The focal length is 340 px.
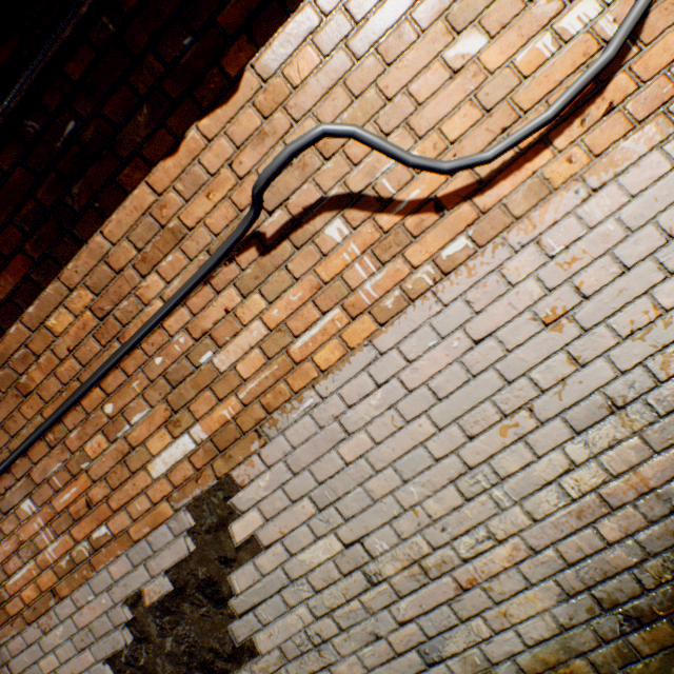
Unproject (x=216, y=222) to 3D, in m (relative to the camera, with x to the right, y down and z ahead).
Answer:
(-0.52, -0.49, 1.44)

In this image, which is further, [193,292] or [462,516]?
[193,292]

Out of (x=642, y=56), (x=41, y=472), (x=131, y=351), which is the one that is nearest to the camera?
(x=642, y=56)

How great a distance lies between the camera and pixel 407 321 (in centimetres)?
134

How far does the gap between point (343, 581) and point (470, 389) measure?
38.8 inches

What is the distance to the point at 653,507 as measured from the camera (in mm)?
1161

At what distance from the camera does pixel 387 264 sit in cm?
134

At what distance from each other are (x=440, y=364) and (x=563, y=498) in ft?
2.12

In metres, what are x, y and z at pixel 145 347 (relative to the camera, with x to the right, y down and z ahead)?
(-0.90, 0.05, 1.58)

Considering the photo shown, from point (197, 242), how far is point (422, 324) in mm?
1022

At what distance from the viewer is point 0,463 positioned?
5.79 ft

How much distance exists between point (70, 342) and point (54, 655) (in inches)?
69.3

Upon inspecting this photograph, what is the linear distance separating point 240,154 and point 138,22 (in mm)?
544

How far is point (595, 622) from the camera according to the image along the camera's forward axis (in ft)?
3.99

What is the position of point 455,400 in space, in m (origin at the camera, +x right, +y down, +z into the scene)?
(0.46, 0.25, 1.31)

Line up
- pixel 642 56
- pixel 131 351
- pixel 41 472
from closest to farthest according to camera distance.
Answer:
1. pixel 642 56
2. pixel 131 351
3. pixel 41 472

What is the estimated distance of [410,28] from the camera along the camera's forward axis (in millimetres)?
1226

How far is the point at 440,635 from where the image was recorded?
4.43 feet

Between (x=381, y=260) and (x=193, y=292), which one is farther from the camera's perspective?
(x=193, y=292)

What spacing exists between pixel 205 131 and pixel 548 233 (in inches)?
54.1

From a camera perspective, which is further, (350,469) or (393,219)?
(350,469)

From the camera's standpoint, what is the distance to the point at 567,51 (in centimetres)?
116

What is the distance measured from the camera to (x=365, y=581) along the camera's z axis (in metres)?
1.42
